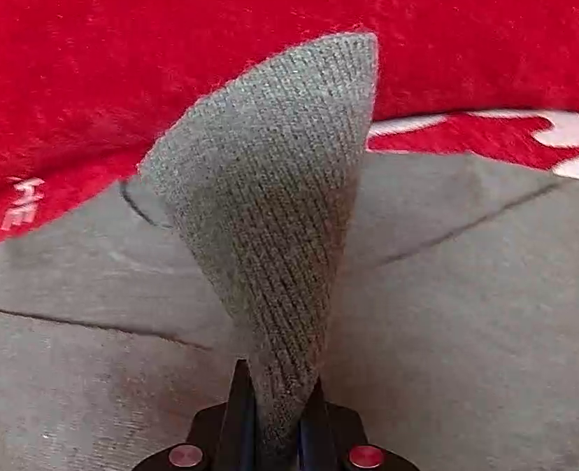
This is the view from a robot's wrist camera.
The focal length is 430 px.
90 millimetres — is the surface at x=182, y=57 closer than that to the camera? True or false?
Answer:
False.
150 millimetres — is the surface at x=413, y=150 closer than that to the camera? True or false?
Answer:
False.
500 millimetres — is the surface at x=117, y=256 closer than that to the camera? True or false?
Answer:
True.
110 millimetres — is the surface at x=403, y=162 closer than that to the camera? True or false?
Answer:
False.
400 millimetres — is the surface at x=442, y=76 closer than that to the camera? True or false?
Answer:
True.
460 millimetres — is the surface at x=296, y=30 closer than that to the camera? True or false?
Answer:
True.
